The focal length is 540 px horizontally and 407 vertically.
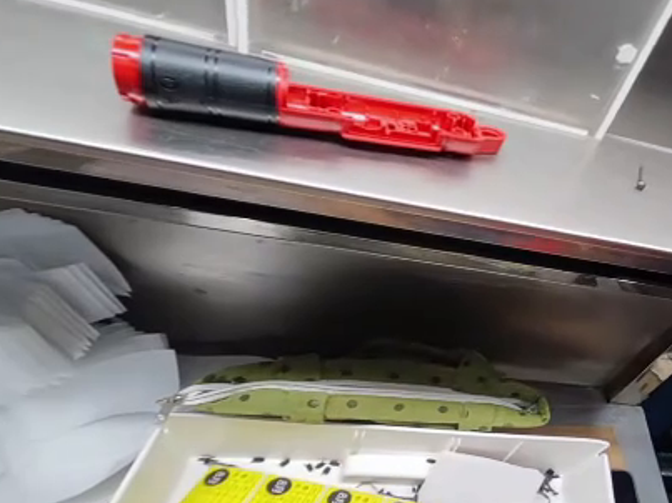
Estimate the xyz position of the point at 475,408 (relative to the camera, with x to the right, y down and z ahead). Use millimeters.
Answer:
(112, 180, 458)

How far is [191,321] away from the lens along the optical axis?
0.631m

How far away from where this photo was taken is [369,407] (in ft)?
1.513

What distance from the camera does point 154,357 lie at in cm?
57.2

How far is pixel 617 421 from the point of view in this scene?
56.9cm

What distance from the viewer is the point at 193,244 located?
0.539 metres

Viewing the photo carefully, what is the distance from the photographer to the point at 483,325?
23.05 inches

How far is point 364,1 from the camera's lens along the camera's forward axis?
320mm

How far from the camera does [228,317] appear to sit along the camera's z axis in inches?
24.31

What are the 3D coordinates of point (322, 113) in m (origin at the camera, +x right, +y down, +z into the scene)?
(-0.003, -0.081, 0.273)

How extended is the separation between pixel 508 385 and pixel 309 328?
9.09 inches

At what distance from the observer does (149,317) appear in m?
0.634

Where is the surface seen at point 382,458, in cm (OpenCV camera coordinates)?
(3.6, 24.8, 50.0)
